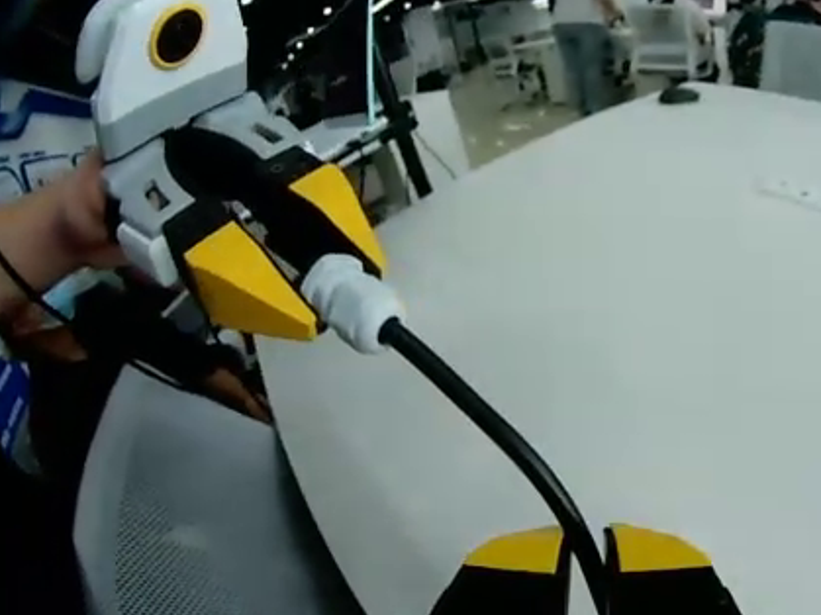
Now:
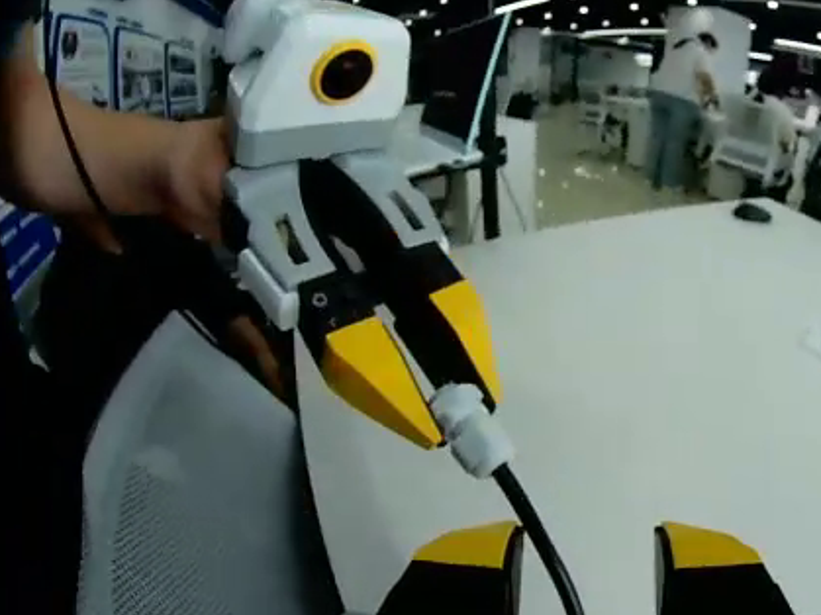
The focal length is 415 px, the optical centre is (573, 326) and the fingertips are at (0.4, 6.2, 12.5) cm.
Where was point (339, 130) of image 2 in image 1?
[189, 90]
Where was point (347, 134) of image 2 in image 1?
[199, 92]
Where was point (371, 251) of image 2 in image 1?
[232, 176]
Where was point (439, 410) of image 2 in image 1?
[309, 289]
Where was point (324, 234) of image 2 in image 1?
[186, 179]
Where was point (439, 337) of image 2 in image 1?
[306, 223]
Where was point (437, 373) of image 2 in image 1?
[306, 257]
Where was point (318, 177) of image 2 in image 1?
[180, 141]
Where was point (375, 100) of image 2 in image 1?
[216, 51]
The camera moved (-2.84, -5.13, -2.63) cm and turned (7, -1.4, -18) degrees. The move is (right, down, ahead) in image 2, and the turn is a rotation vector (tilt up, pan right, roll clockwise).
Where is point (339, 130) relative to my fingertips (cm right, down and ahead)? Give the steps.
Same point in image 1: (189, 90)
Lens distortion: too large to triangulate
Estimated depth ≈ 14.1 cm
Right of the camera ≈ -9.9 cm
Down from the camera ≈ -8.3 cm
From the fingertips = (right, down, depth) - fingertips = (-9.9, -8.3, 14.1) - (0.4, 6.2, 12.5) = (-10.3, -14.5, 1.6) cm
Between the fingers? no
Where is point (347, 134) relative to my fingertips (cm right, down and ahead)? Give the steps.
Same point in image 1: (199, 92)
Lens distortion: too large to triangulate
Estimated depth ≈ 14.5 cm
Right of the camera ≈ -9.7 cm
Down from the camera ≈ -8.3 cm
From the fingertips = (right, down, depth) - fingertips = (-9.7, -8.3, 14.5) - (0.4, 6.2, 12.5) = (-10.1, -14.5, 2.0) cm
Between the fingers? no
